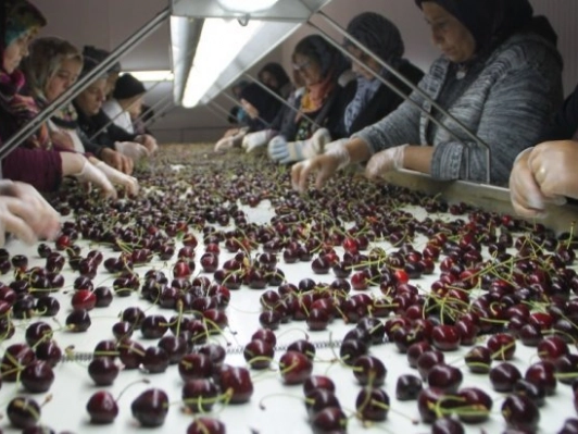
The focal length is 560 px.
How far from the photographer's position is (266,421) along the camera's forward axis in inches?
26.9

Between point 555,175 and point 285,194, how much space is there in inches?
60.5

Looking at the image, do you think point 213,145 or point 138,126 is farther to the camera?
point 213,145

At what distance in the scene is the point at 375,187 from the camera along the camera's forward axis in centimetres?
293

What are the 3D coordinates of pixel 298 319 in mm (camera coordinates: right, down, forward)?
(16, 188, 1027)

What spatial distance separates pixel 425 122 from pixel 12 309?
7.42ft

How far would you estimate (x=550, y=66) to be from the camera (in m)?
2.31

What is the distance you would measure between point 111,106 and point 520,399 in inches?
245

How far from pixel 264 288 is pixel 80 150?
10.5 feet

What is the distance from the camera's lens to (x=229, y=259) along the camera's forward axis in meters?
1.45

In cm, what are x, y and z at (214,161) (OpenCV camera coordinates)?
(-73, -54, 542)

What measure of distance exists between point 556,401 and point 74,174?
93.6 inches

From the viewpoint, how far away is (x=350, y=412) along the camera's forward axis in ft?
2.28

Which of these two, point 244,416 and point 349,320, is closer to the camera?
point 244,416

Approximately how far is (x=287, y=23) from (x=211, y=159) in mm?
4123

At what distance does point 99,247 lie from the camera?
5.46ft

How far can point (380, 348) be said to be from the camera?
90 cm

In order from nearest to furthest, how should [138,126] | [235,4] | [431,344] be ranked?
[431,344], [235,4], [138,126]

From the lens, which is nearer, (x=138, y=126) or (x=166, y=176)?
(x=166, y=176)

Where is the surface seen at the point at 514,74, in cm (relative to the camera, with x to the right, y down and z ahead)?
(91, -58, 231)

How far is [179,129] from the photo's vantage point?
1134cm

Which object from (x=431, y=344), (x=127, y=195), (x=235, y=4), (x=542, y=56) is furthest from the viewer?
(x=127, y=195)

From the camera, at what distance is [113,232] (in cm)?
176
